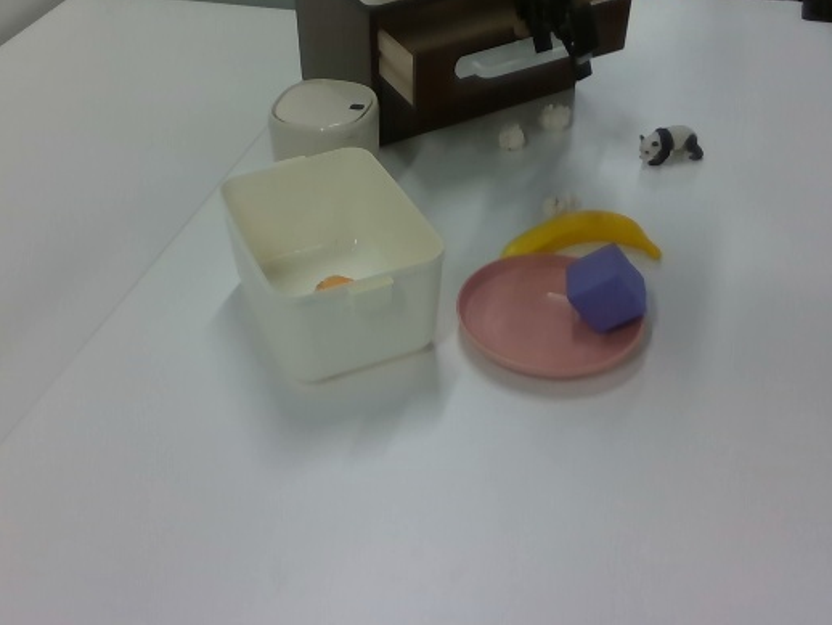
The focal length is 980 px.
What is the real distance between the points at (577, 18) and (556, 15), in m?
0.04
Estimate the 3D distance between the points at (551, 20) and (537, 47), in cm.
9.8
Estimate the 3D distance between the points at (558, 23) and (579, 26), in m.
0.04
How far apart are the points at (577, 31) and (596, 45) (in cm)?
3.3
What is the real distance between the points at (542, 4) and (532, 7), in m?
0.01
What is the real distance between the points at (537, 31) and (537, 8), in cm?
6.1
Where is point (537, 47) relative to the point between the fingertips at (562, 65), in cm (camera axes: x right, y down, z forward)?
-2.6, -2.7, 2.6
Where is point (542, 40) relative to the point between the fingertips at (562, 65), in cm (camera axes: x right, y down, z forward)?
-2.1, -3.5, 2.4
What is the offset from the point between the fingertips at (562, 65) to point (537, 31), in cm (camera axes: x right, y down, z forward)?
-2.9, -4.5, 1.4
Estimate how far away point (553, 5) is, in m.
1.14
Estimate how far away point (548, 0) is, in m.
1.14
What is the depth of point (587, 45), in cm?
113.0
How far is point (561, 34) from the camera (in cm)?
114.6
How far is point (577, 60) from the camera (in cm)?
115.6
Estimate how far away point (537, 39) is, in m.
1.24
